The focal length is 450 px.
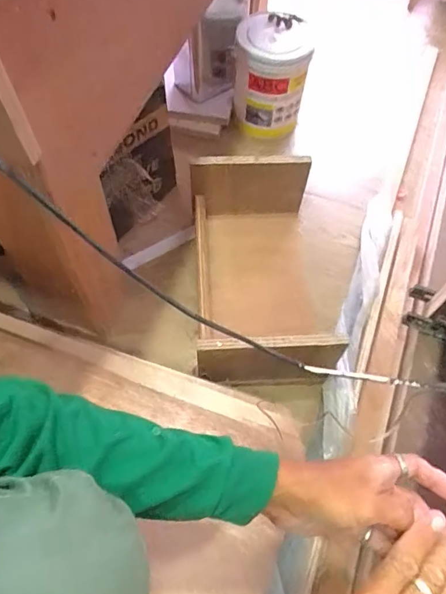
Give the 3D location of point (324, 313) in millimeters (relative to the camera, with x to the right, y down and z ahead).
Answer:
(217, 35, 967)

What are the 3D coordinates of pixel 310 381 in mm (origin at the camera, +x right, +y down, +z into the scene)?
(159, 154, 816)

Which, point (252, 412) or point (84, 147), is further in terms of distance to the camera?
point (252, 412)

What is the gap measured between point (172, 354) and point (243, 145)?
632mm

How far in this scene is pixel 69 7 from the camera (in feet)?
1.26

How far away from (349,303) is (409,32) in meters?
1.24

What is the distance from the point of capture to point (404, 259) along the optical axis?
0.92 m

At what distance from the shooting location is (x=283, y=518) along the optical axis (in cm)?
35.3

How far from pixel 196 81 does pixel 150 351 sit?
72.5 cm

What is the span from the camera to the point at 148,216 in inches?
39.52

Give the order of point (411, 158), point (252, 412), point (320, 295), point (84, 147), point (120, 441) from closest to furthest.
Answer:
point (120, 441)
point (84, 147)
point (252, 412)
point (320, 295)
point (411, 158)

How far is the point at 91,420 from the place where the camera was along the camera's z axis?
13.07 inches

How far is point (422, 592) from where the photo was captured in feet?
1.06

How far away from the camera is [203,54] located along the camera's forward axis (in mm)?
1132

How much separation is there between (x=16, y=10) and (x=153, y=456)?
368 millimetres

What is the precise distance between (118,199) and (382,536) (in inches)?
31.23

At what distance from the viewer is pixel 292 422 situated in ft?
2.06

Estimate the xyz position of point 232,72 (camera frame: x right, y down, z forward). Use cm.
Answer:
(2.4, -58.5, 118.0)

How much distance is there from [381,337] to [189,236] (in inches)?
18.28

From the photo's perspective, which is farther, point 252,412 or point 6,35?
point 252,412

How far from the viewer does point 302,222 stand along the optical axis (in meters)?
1.00

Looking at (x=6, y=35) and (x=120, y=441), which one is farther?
(x=6, y=35)

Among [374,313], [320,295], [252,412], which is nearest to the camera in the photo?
[252,412]
